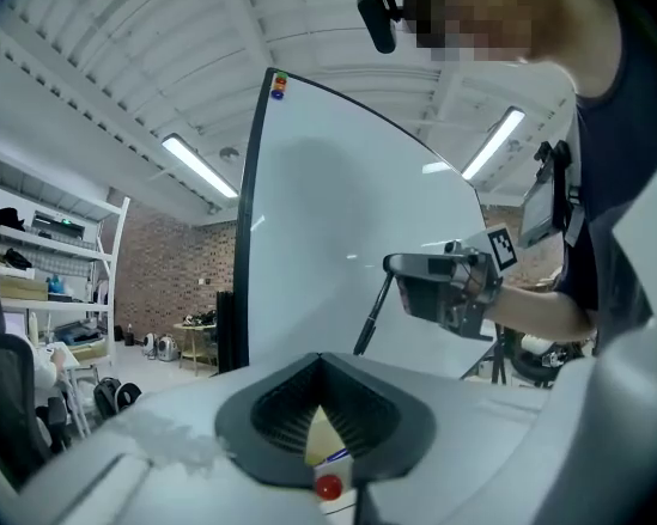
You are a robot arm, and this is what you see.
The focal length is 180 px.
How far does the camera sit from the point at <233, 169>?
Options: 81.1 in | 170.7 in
81.1 in
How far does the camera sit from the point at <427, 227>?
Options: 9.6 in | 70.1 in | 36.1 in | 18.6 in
18.6 in
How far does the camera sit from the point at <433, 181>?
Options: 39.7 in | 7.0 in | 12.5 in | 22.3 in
22.3 in
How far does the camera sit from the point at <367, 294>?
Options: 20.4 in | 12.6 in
12.6 in
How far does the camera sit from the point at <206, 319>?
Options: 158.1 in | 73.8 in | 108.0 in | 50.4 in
108.0 in
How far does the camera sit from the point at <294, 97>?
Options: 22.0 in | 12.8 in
12.8 in
